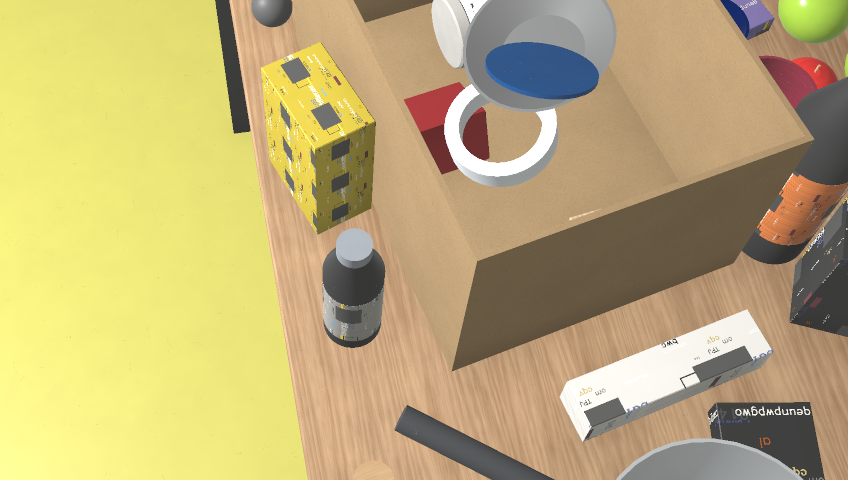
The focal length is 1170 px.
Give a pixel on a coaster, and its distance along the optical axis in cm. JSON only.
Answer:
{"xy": [542, 70], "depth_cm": 101.5}

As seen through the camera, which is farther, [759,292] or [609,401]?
[759,292]

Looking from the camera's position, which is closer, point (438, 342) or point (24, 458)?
point (438, 342)

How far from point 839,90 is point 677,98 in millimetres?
194

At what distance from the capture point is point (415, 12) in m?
1.254

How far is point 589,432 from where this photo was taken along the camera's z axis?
1021 mm

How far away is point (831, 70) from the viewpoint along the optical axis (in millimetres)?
1187

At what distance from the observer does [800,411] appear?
1041 mm

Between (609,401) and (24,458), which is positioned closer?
(609,401)

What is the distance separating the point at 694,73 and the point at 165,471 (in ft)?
3.810

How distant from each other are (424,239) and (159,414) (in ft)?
3.467

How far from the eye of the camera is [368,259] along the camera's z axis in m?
0.953

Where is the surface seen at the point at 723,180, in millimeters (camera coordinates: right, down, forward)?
(239, -48, 939)

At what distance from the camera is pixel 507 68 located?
1011mm

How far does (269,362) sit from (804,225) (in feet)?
3.643

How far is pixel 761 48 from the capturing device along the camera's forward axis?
126.6 centimetres

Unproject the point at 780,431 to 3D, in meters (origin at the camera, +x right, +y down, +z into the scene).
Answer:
(0.313, 0.168, 1.031)

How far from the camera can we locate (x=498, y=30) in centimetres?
109.1

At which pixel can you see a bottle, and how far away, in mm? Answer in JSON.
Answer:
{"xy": [353, 290], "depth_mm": 973}
